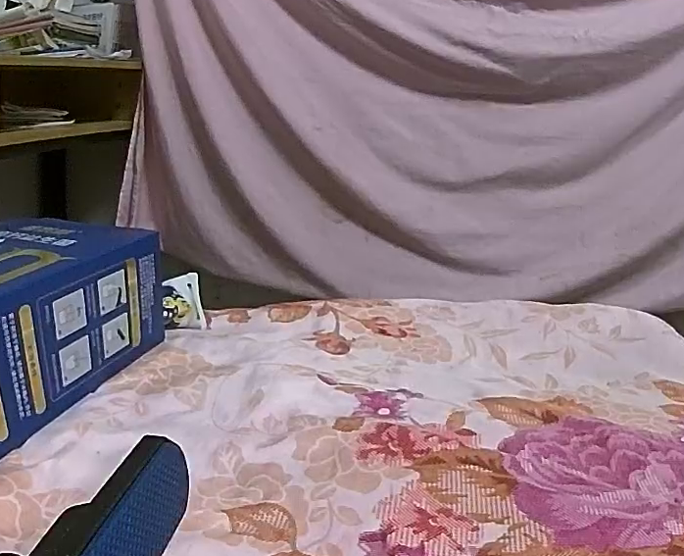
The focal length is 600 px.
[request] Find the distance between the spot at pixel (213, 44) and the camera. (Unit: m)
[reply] 1.192 m.
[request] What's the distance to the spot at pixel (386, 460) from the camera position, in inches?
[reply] 10.3 in.
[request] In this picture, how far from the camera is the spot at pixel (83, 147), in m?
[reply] 1.436 m.
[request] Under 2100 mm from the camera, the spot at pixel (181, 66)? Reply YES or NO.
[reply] YES.
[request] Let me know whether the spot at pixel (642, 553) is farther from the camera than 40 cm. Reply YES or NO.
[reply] NO.
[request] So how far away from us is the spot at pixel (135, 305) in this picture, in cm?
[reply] 34.5 cm.
